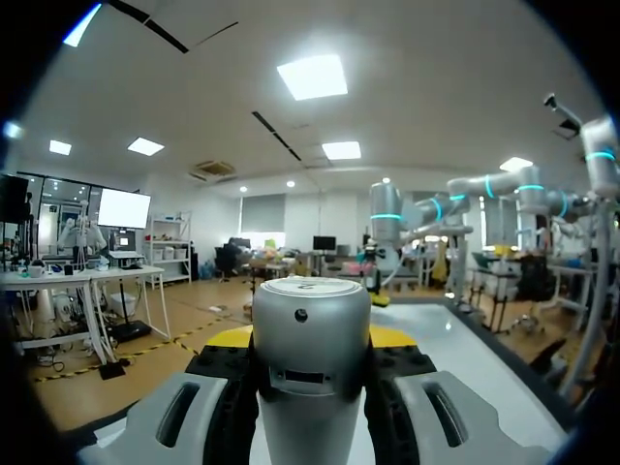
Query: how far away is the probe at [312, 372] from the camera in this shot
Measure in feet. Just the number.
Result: 0.2
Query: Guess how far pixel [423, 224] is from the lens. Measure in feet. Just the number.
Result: 2.3
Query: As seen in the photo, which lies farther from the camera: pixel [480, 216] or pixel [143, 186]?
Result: pixel [480, 216]
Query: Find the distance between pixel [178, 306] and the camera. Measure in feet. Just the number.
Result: 8.2
